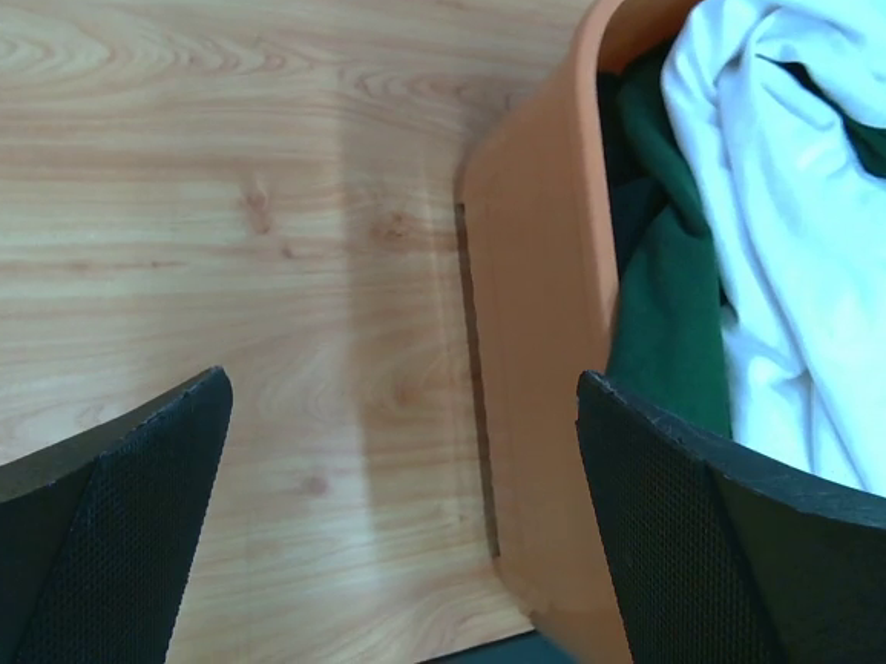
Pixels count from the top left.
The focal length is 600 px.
How much more must the gripper move forward for its fingers to be level with the white cloth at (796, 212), in centimeters?
=> 11.1 centimetres
how far is the white cloth off the gripper centerline, left or right, in centimeters?
=> right 16.6 centimetres
